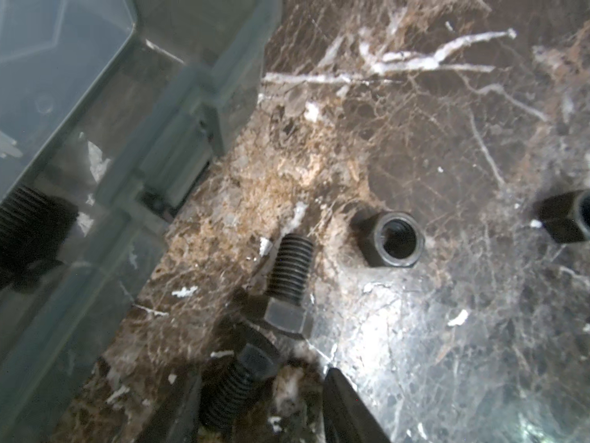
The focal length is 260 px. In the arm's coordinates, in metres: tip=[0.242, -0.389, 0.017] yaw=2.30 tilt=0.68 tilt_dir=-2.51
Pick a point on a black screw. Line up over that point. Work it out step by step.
Black screw: at (239, 385)
Spot straight below the gripper: (261, 382)
Gap right in the image ≈ -0.008 m
Gap up in the image ≈ 0.002 m
Image right, in the arm's axes = (cos(yaw), sin(yaw)) = (cos(2.30), sin(2.30)) = (-0.666, 0.746)
Image up, in the arm's axes = (-sin(yaw), cos(yaw)) = (-0.746, -0.666)
Move = gap right × image right + gap up × image up = -0.008 × (-0.666, 0.746) + 0.002 × (-0.746, -0.666) = (0.004, -0.007) m
Target = tip + move = (0.242, -0.389) + (0.004, -0.007) = (0.246, -0.396) m
Distance to move = √(0.004² + (-0.007)²) = 0.008 m
Lined up already (within 0.02 m)? 0.008 < 0.02, so yes
